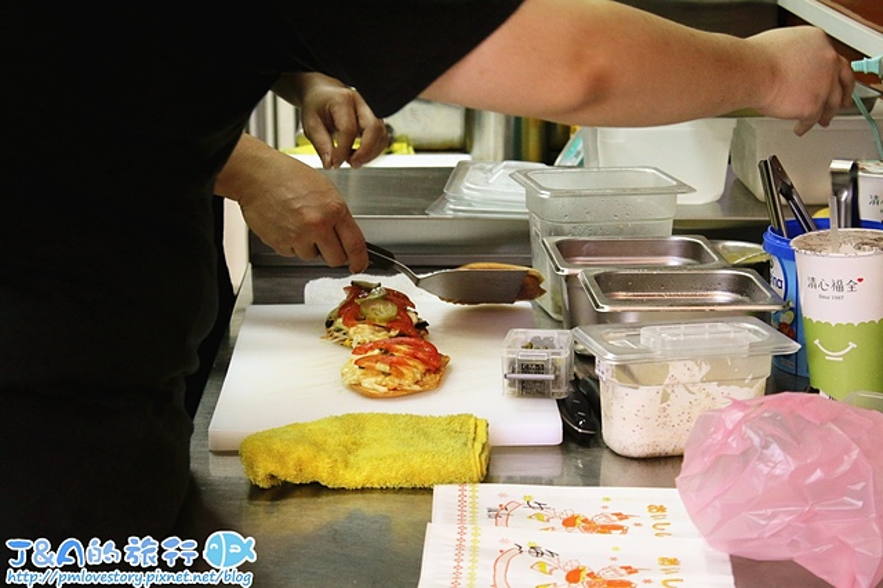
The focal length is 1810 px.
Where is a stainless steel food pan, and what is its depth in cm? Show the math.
Pixel: (675, 296)
Edge pixels: (587, 296), (774, 293)
Span in pixels = sqrt((774 - 587)^2 + (296 - 293)^2) = 187 px
Physical span: about 17.5 cm
Depth = focal length * physical span / span in pixels = 1810 * 17.5 / 187 = 169.4 cm
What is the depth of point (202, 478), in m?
1.475
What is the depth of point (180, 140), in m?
1.241
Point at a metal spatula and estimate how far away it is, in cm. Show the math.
Pixel: (458, 280)
Edge pixels: (371, 261), (518, 291)
Span in pixels = sqrt((518 - 371)^2 + (291 - 261)^2) = 150 px
Physical span: about 15.3 cm
Depth = focal length * physical span / span in pixels = 1810 * 15.3 / 150 = 184.6 cm
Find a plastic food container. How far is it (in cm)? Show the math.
Pixel: (675, 377)
Edge pixels: (600, 402), (794, 341)
Span in pixels = sqrt((794 - 600)^2 + (402 - 341)^2) = 203 px
Physical span: about 16.6 cm
Depth = focal length * physical span / span in pixels = 1810 * 16.6 / 203 = 148.0 cm
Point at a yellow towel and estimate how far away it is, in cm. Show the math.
Pixel: (369, 452)
Edge pixels: (242, 457), (487, 446)
Span in pixels = sqrt((487 - 242)^2 + (457 - 446)^2) = 245 px
Physical span: about 19.8 cm
Depth = focal length * physical span / span in pixels = 1810 * 19.8 / 245 = 146.3 cm
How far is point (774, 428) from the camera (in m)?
1.352
